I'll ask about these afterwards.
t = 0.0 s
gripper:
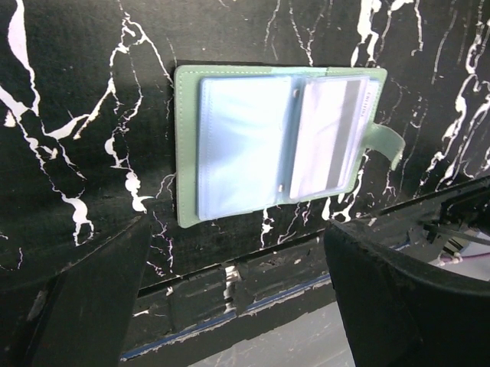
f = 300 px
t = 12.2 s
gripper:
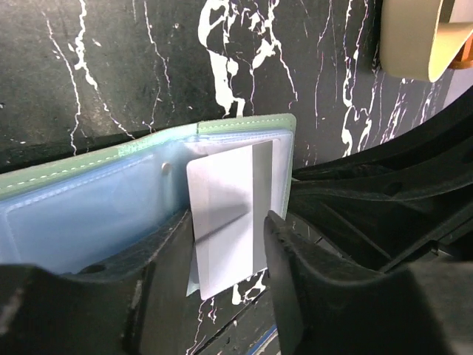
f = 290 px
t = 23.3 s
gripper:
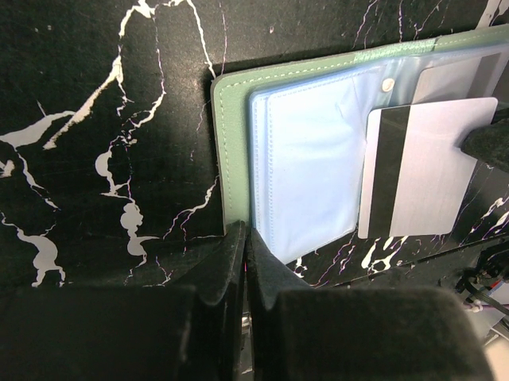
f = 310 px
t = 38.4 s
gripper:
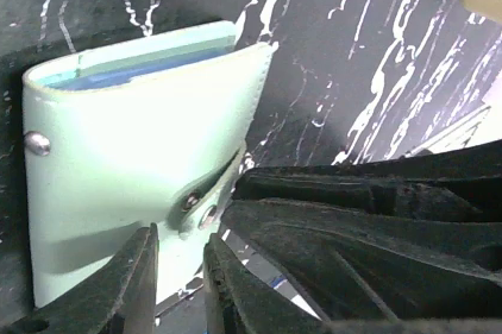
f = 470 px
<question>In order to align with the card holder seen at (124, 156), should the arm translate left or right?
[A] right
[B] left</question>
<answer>B</answer>
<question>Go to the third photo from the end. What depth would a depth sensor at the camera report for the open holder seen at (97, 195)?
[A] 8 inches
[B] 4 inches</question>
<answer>B</answer>
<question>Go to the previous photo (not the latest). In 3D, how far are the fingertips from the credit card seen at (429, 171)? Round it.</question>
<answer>4 inches</answer>
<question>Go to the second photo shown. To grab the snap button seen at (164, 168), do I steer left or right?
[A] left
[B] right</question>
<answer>A</answer>
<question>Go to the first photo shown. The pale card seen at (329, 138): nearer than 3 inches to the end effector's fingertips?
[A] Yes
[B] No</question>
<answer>B</answer>
